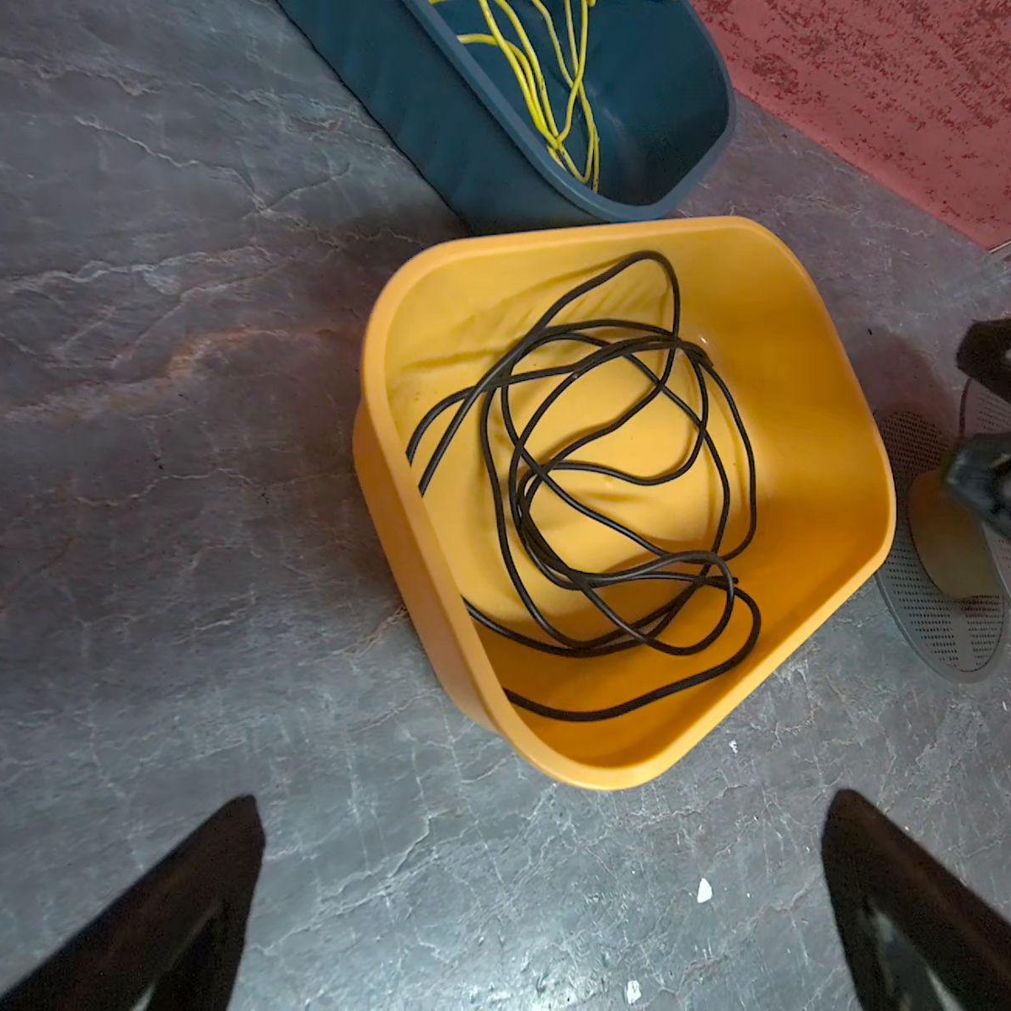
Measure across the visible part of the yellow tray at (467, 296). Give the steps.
True span ≈ 15.9 cm
Opposite edges: (529, 234), (721, 719)
Span in the image = √((721 - 529)² + (719 - 234)²) = 522 px
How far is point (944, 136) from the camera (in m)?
0.53
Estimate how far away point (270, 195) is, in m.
0.22
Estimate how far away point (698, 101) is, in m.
0.29
